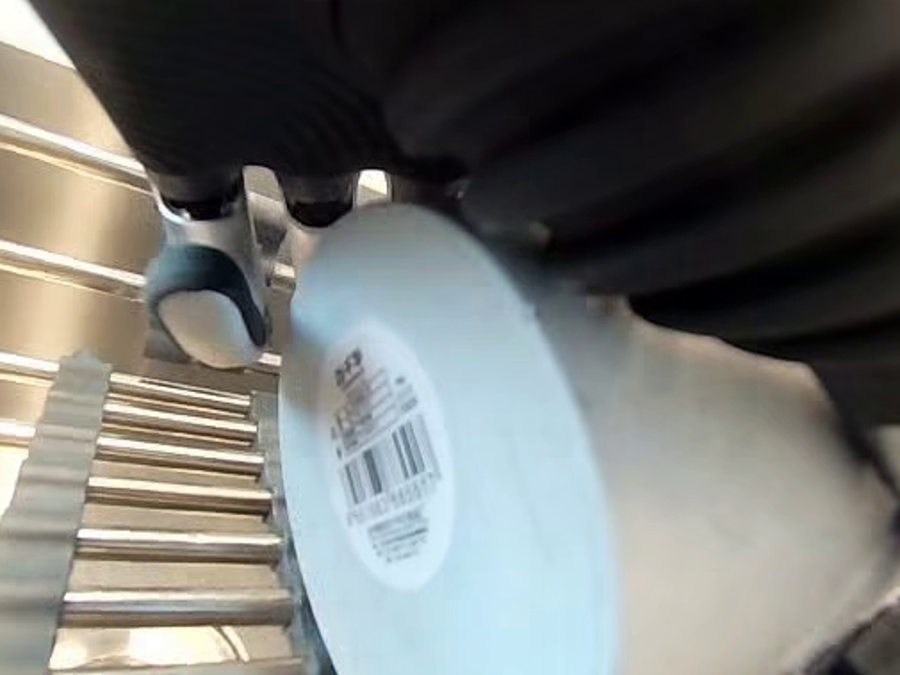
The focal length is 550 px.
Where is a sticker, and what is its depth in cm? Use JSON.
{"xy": [382, 414], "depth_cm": 10.5}
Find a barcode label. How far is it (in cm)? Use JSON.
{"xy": [401, 456], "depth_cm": 10.0}
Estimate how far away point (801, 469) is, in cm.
8.2
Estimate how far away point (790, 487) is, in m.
0.08
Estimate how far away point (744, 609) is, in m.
0.08
